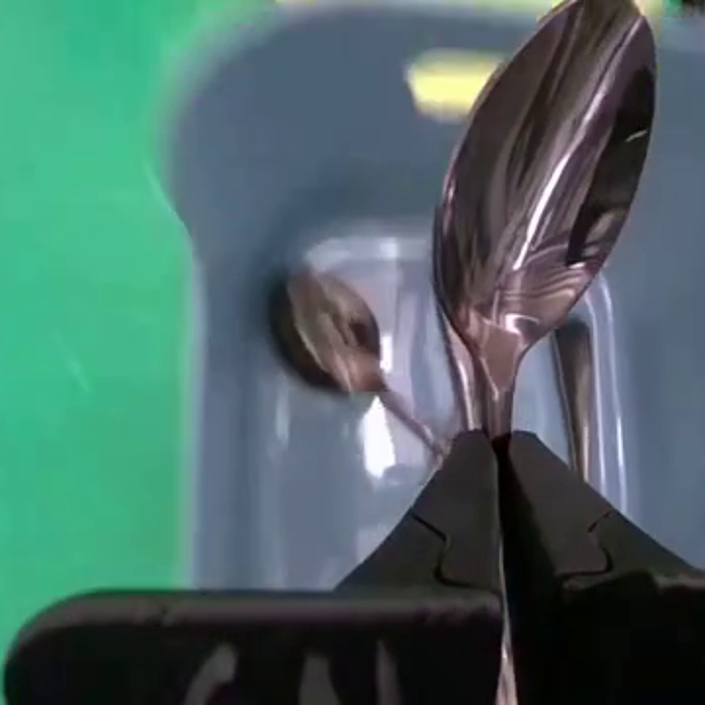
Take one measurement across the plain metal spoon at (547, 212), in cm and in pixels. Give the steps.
True size: about 3.1 cm
Endpoints: (448, 172), (615, 240)
Size in pixels = sqrt((615 - 448)^2 + (240 - 172)^2) = 180 px
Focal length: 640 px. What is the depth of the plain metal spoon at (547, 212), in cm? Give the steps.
Distance = focal length * true size / size in pixels = 640 * 3.1 / 180 = 11.0 cm
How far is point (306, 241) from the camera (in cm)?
23.8
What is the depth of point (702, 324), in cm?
22.8
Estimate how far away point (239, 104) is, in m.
0.154
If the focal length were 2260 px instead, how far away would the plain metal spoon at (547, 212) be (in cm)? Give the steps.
Distance = focal length * true size / size in pixels = 2260 * 3.1 / 180 = 38.9 cm
